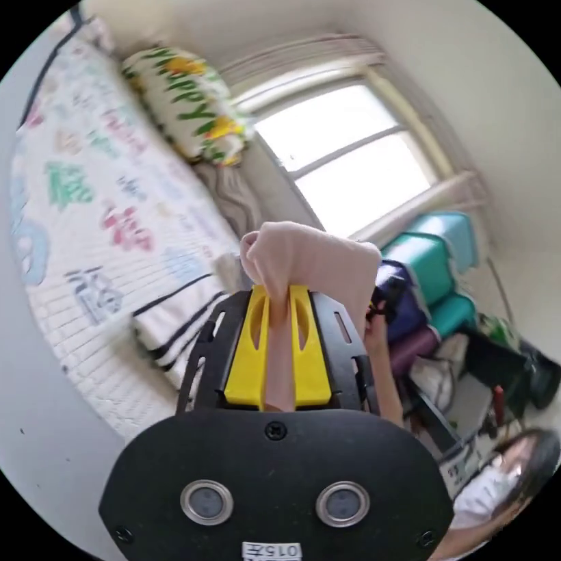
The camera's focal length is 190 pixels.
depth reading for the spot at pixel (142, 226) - 41 centimeters
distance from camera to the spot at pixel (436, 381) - 89 centimeters
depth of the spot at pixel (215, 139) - 108 centimeters
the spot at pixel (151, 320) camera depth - 26 centimeters
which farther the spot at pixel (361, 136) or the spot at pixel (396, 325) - the spot at pixel (361, 136)
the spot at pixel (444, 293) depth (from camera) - 125 centimeters
